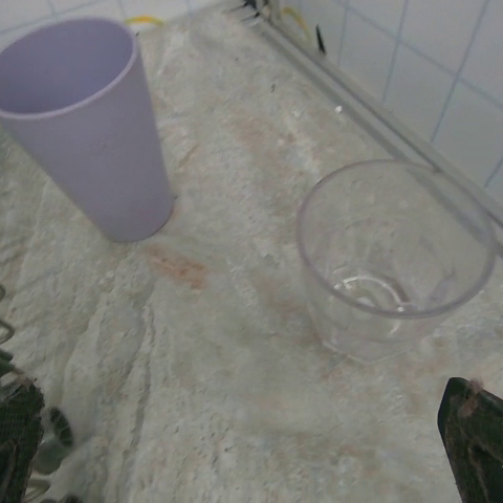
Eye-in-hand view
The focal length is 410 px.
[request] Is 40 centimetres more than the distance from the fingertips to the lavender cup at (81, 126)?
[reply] Yes
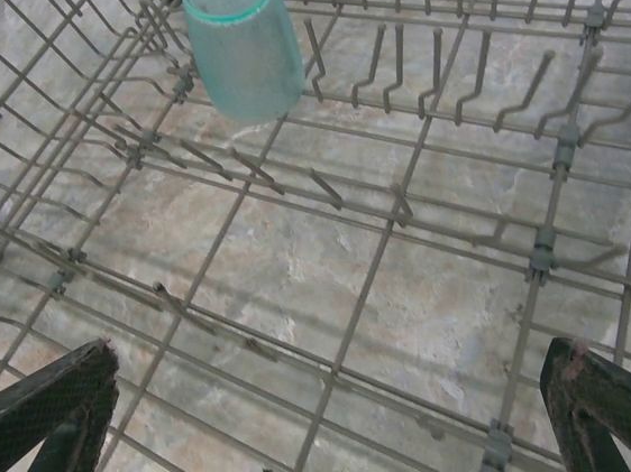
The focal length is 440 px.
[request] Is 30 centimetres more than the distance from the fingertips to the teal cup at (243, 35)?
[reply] Yes
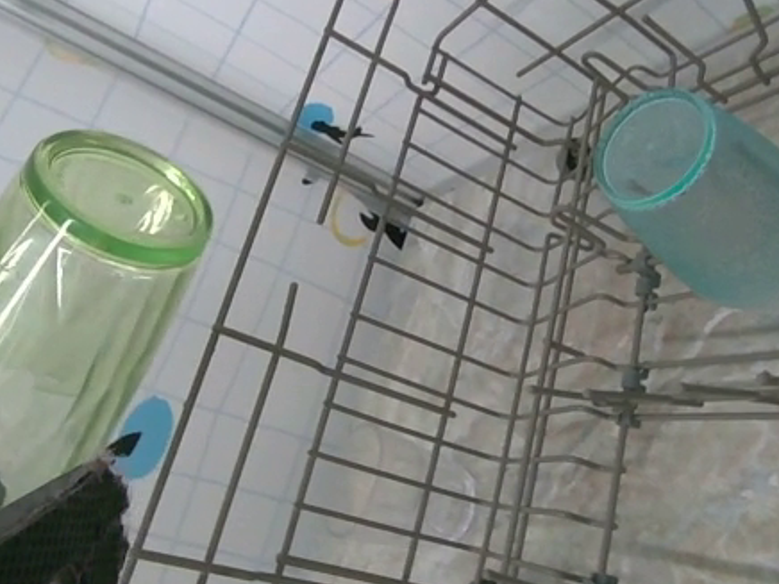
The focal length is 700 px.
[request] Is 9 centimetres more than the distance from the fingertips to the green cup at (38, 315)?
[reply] No
